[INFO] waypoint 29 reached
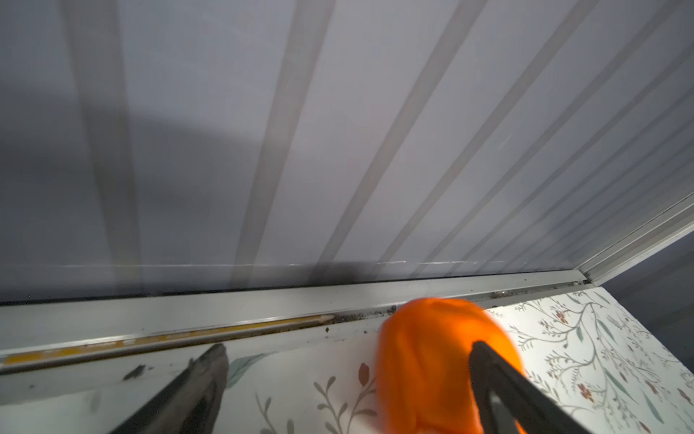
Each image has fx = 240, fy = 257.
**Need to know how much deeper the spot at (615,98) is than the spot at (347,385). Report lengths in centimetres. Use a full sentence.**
The distance from the camera to the spot at (615,98) exceeds that to the spot at (347,385) by 2.6 cm.

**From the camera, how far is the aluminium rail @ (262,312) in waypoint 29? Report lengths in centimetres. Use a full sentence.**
The camera's distance to the aluminium rail @ (262,312) in waypoint 29 comes out to 16.2 cm.

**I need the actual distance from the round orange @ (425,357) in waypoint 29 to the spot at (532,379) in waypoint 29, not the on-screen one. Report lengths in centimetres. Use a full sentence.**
In the real scene, the round orange @ (425,357) in waypoint 29 and the spot at (532,379) in waypoint 29 are separated by 16.8 cm, point to point.

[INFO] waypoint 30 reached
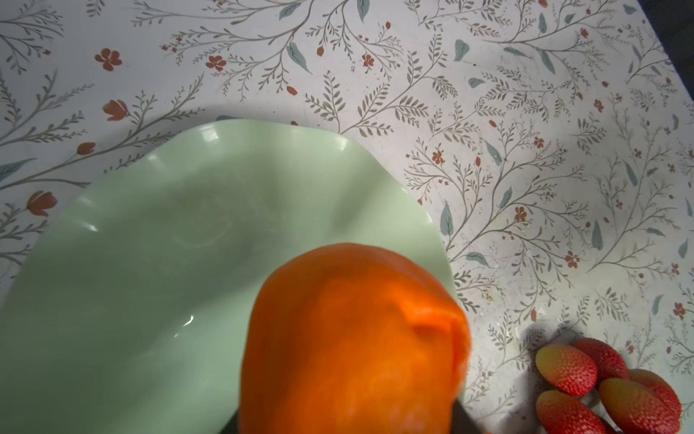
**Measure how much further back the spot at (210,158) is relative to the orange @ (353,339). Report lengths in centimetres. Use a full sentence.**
Measured from the camera, the spot at (210,158) sits behind the orange @ (353,339) by 8.4 cm.

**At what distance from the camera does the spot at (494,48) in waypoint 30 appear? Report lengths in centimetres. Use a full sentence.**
The camera sees the spot at (494,48) in waypoint 30 at a depth of 29.1 cm.

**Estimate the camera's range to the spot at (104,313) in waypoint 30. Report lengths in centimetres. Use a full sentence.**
Seen from the camera, the spot at (104,313) in waypoint 30 lies at a depth of 12.4 cm.

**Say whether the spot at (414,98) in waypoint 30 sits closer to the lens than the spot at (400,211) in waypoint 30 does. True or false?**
False

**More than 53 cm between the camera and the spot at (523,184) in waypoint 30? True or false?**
False

